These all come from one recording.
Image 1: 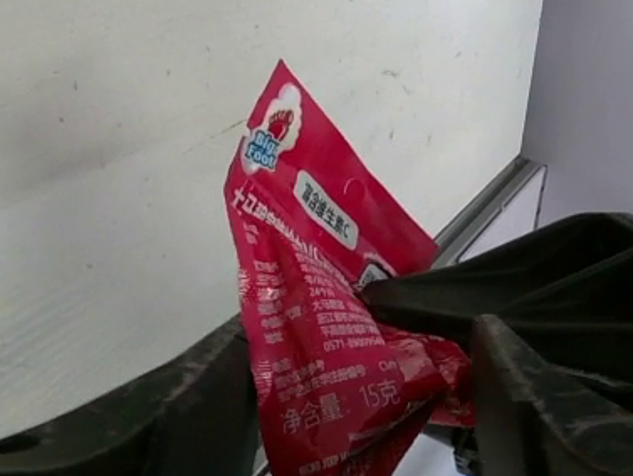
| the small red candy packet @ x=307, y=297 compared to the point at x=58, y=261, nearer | the small red candy packet @ x=307, y=297 |
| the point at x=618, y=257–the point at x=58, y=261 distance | 16.4 cm |
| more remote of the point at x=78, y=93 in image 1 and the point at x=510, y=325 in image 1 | the point at x=78, y=93 in image 1 |
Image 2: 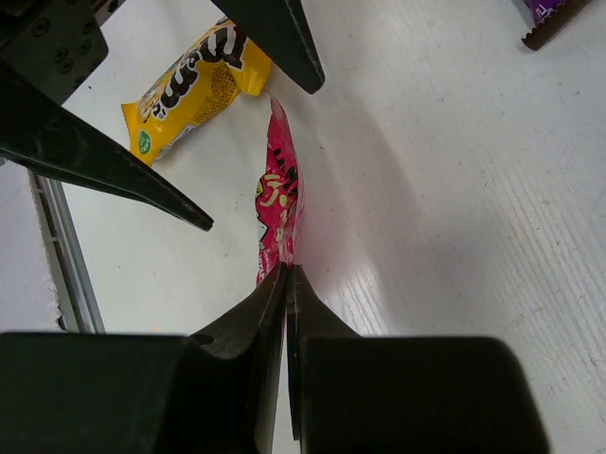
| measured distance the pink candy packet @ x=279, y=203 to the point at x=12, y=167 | 31.8 cm |
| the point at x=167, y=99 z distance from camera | 22.4 cm |
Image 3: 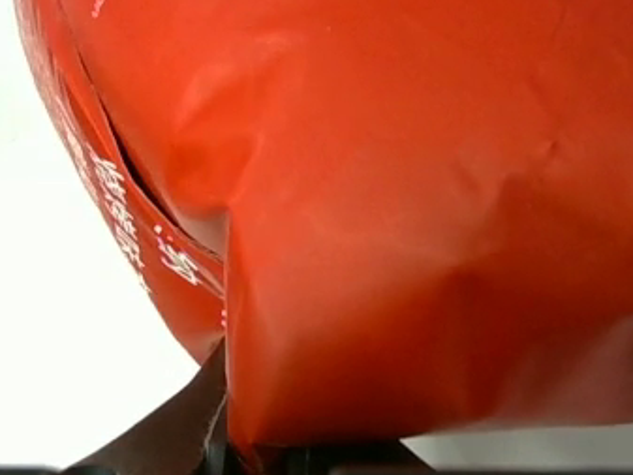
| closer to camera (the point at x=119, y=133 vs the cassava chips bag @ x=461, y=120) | the cassava chips bag @ x=461, y=120 |
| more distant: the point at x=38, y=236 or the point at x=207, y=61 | the point at x=38, y=236 |
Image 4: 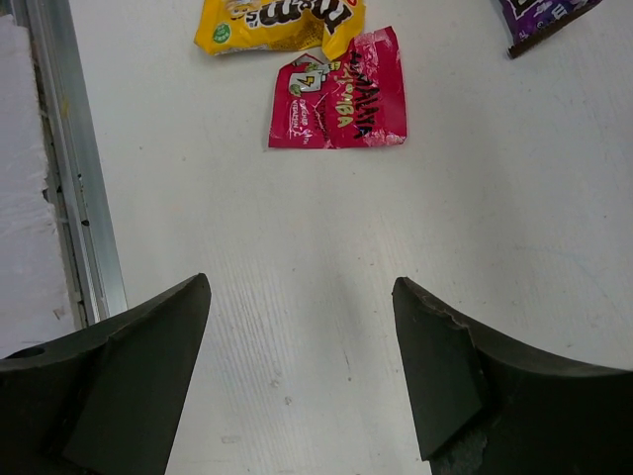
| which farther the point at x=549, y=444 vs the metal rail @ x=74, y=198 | the metal rail @ x=74, y=198 |
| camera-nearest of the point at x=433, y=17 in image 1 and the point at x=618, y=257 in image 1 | the point at x=618, y=257 in image 1 |
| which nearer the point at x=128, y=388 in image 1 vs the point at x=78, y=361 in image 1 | the point at x=128, y=388 in image 1 |
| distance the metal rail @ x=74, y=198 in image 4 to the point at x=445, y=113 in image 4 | 30.7 cm |
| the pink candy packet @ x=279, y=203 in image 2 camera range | 17.7 cm |
